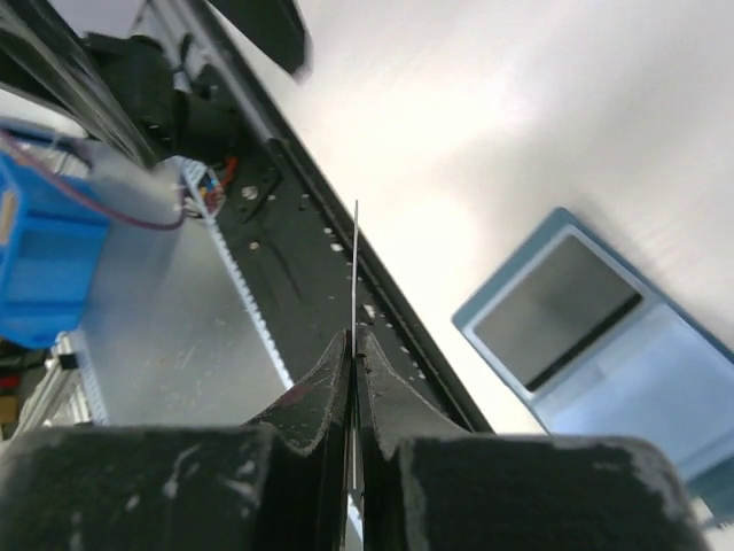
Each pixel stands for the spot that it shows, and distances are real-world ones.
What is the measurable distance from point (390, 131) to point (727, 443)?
0.288 meters

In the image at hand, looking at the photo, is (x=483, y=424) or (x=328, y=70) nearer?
(x=483, y=424)

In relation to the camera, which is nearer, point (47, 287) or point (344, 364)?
point (344, 364)

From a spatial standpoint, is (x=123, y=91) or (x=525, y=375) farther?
(x=123, y=91)

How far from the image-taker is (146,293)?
57.6cm

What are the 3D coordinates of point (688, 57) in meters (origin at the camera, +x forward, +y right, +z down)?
(0.239, 0.173, -0.119)

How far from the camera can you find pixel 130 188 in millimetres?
619

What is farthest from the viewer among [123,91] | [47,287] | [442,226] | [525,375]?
[47,287]

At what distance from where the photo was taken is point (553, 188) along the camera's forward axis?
279 mm

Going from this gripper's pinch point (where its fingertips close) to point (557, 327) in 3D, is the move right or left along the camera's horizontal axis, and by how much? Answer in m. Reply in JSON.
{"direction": "right", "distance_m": 0.116}

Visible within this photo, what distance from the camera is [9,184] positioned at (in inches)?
22.77

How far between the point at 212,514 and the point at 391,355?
32.2cm

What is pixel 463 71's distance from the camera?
1.049 feet

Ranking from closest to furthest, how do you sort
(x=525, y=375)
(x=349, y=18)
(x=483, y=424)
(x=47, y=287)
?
(x=525, y=375) → (x=483, y=424) → (x=349, y=18) → (x=47, y=287)

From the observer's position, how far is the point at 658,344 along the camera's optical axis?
0.770ft

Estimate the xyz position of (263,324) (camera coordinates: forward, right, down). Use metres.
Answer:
(0.435, -0.100, 0.043)

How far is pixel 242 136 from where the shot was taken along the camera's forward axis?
0.460 m

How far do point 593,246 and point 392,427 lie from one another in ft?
0.723

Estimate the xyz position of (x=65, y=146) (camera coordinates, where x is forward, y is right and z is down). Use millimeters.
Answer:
(730, -494, -218)

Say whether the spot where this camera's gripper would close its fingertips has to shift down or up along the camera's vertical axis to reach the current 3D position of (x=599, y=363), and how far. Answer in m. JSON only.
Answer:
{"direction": "down", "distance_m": 0.027}

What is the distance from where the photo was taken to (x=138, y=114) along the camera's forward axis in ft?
1.181

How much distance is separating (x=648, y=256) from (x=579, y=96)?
0.344 ft

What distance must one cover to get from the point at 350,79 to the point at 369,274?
0.558ft

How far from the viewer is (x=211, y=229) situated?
1.621 feet

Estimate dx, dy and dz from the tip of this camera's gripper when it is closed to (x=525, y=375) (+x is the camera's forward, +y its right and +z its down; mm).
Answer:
(126, 101, 39)

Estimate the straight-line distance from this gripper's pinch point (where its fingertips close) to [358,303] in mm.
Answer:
220

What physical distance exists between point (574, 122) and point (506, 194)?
0.058 meters
